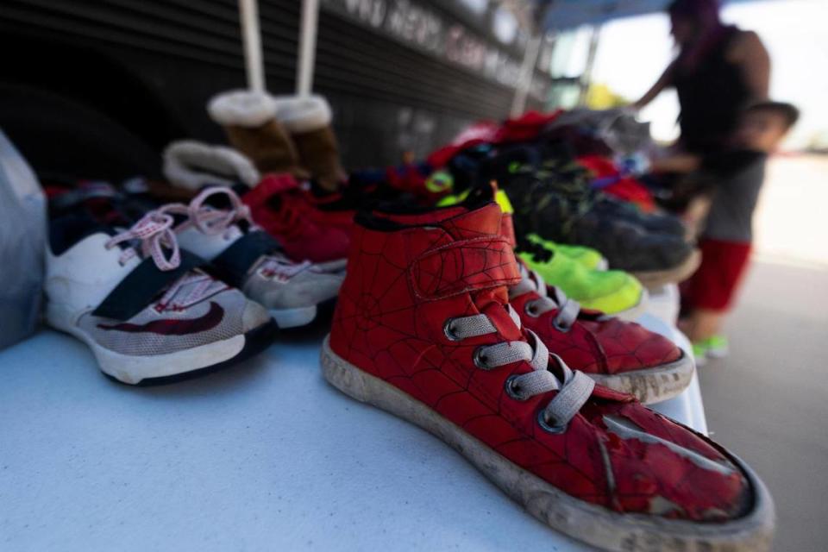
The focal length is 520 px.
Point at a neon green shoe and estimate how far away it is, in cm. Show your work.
Position in the image: (566, 251)
Edge pixels: (435, 173), (605, 266)
Span in the image = sqrt((605 - 435)^2 + (266 - 173)^2) = 194 px
Physical span ≈ 19.2 cm
Distance from the camera = focal length * physical span / span in the image = 520 * 19.2 / 194 = 51.5 cm
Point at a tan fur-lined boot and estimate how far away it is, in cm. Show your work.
Position in the image: (256, 130)
Edge pixels: (222, 93), (300, 177)
Span in the image = sqrt((300 - 222)^2 + (177 - 93)^2) = 115 px
Physical span ≈ 14.4 cm
Distance from the camera = focal length * physical span / span in the image = 520 * 14.4 / 115 = 65.1 cm
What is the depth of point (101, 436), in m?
0.321
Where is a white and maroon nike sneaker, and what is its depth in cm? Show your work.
Position in the image: (145, 300)
Edge pixels: (47, 254), (255, 352)
Span in the image = sqrt((255 - 47)^2 + (352 - 254)^2) = 230 px
Physical span ≈ 16.4 cm
Distance from the camera = focal length * physical span / span in the image = 520 * 16.4 / 230 = 37.1 cm
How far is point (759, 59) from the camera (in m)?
0.750
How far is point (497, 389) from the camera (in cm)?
30.3
